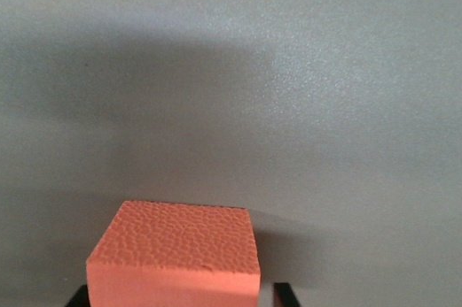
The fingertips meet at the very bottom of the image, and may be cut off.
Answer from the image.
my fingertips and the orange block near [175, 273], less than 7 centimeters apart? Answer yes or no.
yes

